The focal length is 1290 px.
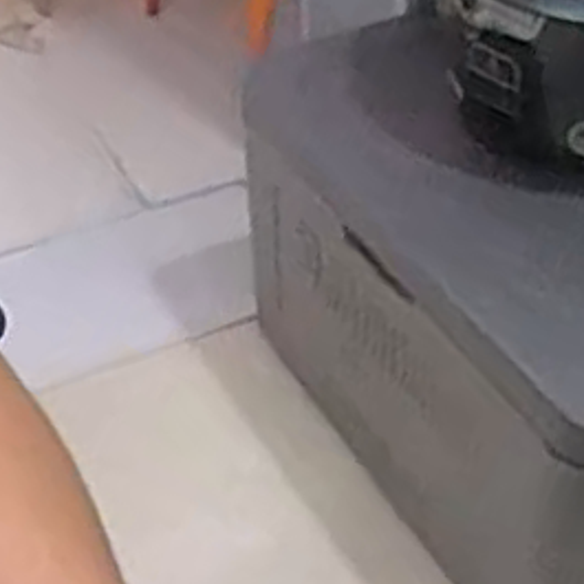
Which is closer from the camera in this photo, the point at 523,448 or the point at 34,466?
the point at 34,466

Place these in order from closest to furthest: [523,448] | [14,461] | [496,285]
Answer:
[14,461] → [523,448] → [496,285]

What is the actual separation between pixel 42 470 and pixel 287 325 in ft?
4.126

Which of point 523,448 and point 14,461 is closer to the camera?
point 14,461

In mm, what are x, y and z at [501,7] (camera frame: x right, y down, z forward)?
(209, -283, 1286)

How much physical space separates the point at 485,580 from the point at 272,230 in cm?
50.2

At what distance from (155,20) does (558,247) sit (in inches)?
41.84

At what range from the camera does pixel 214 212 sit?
1.819 metres

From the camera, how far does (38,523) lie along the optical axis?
322 mm

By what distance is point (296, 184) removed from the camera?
1564 mm

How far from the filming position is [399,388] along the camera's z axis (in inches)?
53.80

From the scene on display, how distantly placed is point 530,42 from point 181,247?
68.0 centimetres

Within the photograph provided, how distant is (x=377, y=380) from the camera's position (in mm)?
1408

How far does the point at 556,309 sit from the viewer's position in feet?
4.425

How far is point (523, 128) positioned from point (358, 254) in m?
0.227

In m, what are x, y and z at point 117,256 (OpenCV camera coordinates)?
(-0.242, -0.049, 1.841)

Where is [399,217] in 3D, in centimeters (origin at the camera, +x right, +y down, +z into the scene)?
(11.9, -8.2, 142.0)

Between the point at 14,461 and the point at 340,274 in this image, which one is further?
the point at 340,274

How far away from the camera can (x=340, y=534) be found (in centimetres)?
158.7

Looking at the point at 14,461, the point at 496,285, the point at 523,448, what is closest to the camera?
the point at 14,461

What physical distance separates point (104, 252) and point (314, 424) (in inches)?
16.36

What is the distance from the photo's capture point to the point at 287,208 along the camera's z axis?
1576mm

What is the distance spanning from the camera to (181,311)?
176.0 centimetres
